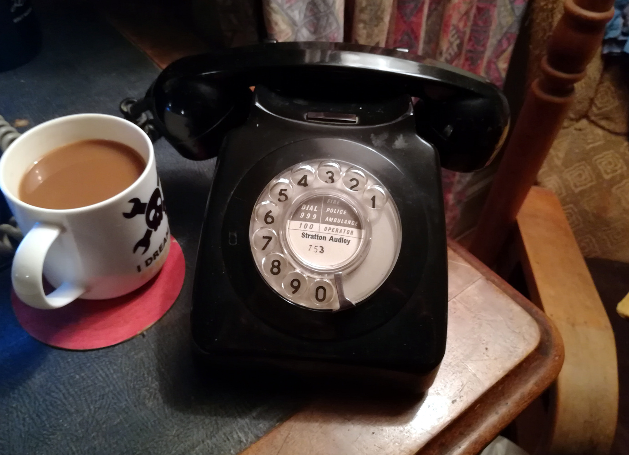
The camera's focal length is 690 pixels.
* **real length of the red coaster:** 10.1 cm
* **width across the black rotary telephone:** 19.5 cm
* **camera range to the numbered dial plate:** 39.1 cm
